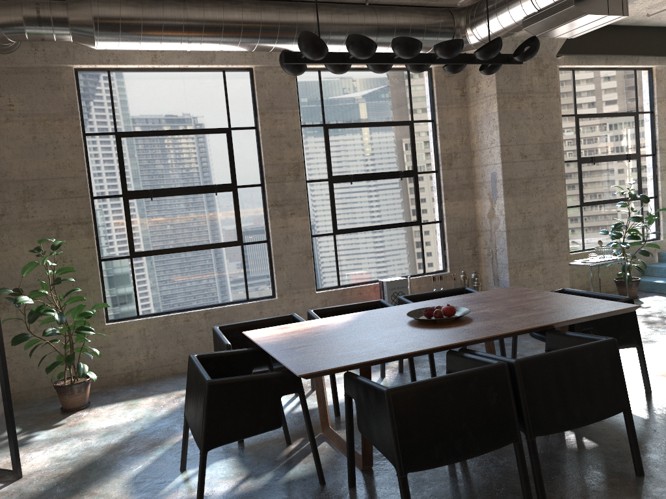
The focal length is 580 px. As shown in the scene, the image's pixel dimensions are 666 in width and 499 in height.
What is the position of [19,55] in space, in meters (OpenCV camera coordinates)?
(-2.90, -1.79, 5.33)

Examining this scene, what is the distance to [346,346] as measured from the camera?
3.46m

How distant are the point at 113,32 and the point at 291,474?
13.0ft

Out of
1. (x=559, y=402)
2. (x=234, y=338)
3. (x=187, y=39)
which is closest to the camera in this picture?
(x=559, y=402)

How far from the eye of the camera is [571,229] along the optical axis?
800 cm

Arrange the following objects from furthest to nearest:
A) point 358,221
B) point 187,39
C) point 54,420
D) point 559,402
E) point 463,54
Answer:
point 358,221 > point 187,39 > point 54,420 > point 463,54 > point 559,402

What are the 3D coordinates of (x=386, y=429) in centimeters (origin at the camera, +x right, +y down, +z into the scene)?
(25, 85, 272)

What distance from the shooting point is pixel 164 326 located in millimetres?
5965

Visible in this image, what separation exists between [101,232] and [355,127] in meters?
3.03

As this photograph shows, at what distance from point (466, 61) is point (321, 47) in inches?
47.5

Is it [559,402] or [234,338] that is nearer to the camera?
[559,402]

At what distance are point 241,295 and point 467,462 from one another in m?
3.48

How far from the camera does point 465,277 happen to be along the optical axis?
6762mm

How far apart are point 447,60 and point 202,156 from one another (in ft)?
10.1

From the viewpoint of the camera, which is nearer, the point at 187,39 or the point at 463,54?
the point at 463,54

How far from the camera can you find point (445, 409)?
109 inches

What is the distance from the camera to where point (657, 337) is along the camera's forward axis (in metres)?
5.71

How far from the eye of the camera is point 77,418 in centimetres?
489

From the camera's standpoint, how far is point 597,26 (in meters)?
5.45

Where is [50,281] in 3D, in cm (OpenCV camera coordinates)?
(-248, 28, 507)

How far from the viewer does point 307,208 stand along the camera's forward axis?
649 cm

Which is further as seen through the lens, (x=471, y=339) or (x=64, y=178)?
(x=64, y=178)

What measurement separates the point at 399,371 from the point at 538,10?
3597mm
